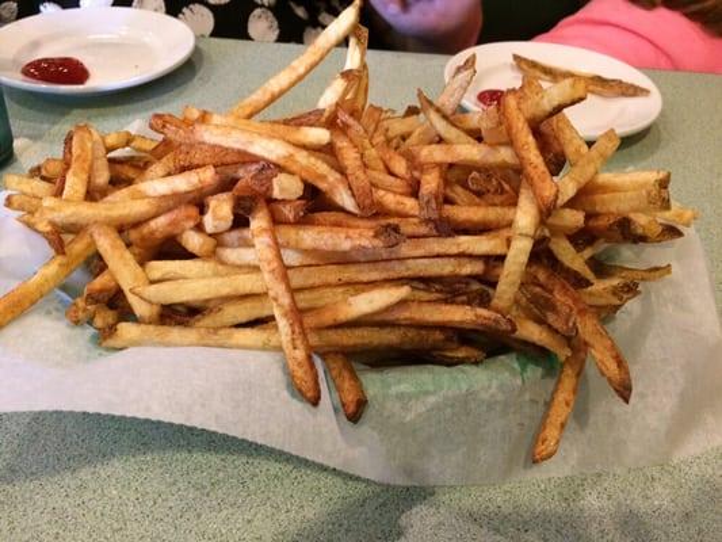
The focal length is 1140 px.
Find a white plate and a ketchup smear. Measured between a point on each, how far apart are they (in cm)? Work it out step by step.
White plate: at (569, 58), depth ≈ 83.3 cm
Ketchup smear: at (57, 71), depth ≈ 78.7 cm
Offset in the image plane ≈ 36.3 cm
Depth offset = 83.3 − 78.7 = 4.6 cm
Straight-line distance = √(offset in the image plane² + depth offset²) = √(36.3² + 4.6²) = 36.6 cm
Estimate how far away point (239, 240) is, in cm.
54.9
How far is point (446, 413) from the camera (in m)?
0.540
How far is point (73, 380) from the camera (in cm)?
52.0
